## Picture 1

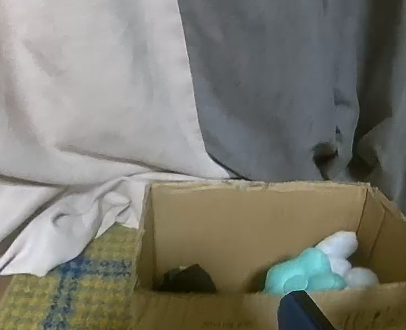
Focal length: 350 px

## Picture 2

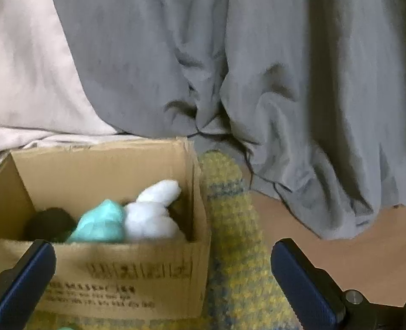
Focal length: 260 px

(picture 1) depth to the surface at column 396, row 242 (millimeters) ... 283
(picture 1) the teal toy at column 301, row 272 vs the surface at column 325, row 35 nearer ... teal toy at column 301, row 272
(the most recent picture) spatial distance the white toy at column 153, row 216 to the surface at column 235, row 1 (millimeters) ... 269
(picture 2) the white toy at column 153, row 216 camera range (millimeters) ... 269
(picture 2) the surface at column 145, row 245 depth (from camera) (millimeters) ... 172
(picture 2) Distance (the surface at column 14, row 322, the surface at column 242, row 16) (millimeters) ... 343
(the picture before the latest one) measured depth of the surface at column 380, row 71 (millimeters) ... 413
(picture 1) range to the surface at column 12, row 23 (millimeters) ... 341
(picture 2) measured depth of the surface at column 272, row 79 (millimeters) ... 380
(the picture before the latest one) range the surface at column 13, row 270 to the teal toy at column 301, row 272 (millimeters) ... 354
